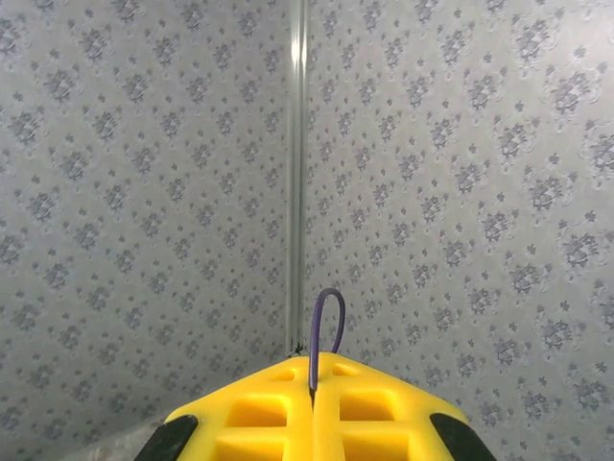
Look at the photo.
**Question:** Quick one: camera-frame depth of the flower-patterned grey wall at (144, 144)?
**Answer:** approximately 27.7 in

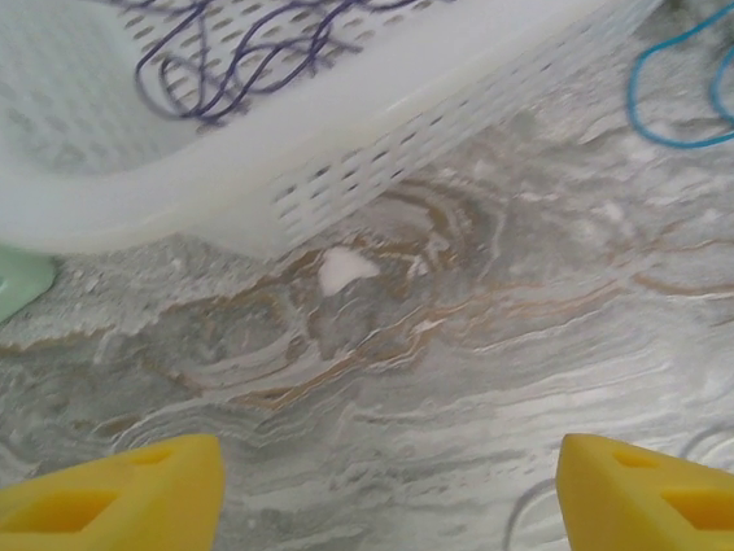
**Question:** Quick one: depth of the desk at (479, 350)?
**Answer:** approximately 6.8 in

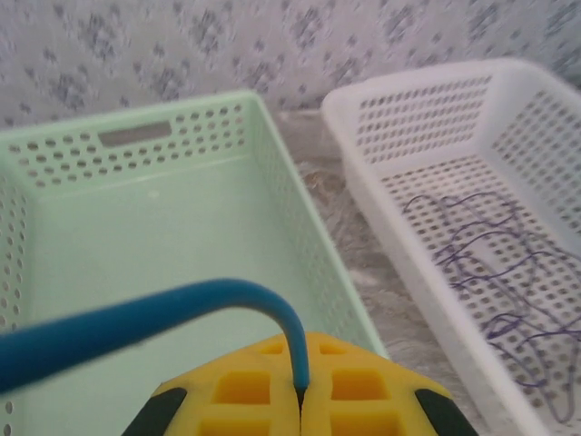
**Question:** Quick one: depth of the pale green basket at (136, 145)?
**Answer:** approximately 14.2 in

